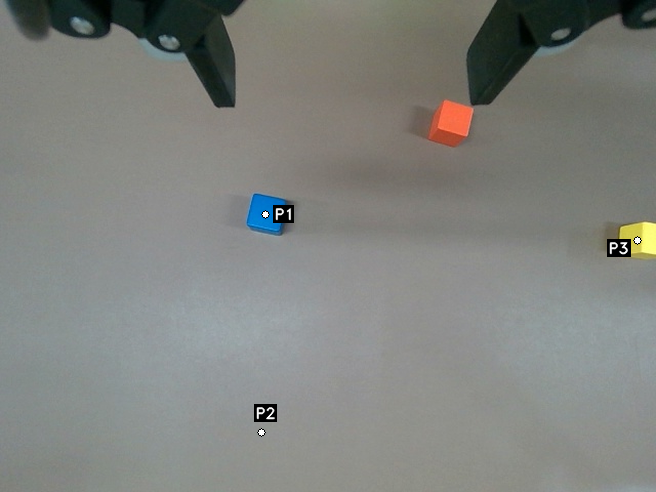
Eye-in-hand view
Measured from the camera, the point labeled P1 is 585 mm away.
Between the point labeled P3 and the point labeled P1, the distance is 585 mm.
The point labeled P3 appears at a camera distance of 624 mm.
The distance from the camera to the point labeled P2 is 593 mm.
